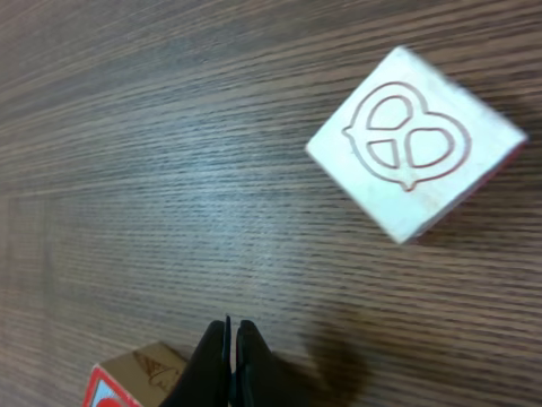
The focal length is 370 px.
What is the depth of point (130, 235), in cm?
15.7
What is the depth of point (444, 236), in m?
0.096
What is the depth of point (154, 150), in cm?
15.3
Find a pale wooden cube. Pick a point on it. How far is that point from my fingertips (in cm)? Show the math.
Where the fingertips would meet: at (231, 337), depth: about 9.5 cm
Pale wooden cube: at (412, 143), depth: about 7.3 cm
Ahead = object depth - fingertip depth = 7.3 - 9.5 = -2.2 cm
Right of the fingertips: about 3.6 cm
Down from the fingertips: about -4.7 cm
Total distance = sqrt(ahead^2 + right^2 + down^2) = sqrt((-2.2)^2 + 3.6^2 + (-4.7)^2) = 6.3 cm
